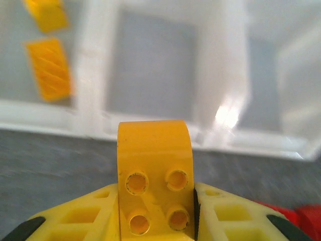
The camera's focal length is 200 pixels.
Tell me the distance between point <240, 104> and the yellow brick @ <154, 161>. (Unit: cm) About 11.9 centimetres, straight-line.
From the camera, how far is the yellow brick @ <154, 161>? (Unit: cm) 8.1 centimetres from the camera.
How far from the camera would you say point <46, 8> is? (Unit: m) The depth is 0.202 metres.
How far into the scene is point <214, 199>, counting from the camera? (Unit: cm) Approximately 7.4 centimetres.
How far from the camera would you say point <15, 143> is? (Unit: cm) The camera is 19.5 centimetres from point <15, 143>.
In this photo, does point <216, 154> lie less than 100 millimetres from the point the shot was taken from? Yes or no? no
